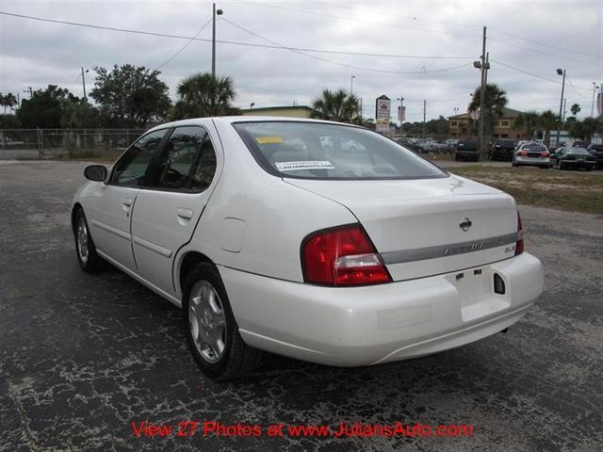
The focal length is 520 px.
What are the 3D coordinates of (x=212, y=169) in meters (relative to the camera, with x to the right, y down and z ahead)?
(-0.52, -0.33, 3.02)

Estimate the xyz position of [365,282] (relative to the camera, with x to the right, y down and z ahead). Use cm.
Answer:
(28, 25, 230)

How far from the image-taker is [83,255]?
5145 millimetres

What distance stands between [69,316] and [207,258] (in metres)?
1.73

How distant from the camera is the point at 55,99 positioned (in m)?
71.0

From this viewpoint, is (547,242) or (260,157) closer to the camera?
(260,157)

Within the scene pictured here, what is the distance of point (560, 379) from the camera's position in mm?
3014

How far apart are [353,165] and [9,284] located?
139 inches

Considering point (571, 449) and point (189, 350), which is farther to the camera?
point (189, 350)

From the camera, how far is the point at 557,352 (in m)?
3.40

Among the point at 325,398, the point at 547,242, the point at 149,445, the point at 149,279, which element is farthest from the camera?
the point at 547,242

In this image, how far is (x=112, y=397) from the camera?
2.74 metres

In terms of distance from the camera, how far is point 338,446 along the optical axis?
7.69ft

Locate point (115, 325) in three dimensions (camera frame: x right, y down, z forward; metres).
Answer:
(-1.35, 0.72, 3.77)

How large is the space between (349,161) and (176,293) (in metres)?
1.35

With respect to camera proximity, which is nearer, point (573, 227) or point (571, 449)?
point (571, 449)

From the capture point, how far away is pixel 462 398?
279 centimetres

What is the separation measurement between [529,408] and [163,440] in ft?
6.04

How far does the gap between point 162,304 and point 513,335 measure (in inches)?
106

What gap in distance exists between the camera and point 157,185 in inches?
140

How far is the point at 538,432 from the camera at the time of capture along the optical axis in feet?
8.10

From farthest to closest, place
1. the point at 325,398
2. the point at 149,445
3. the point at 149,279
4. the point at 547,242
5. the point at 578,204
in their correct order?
the point at 578,204 > the point at 547,242 > the point at 149,279 > the point at 325,398 > the point at 149,445

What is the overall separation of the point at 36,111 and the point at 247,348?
74.8 meters
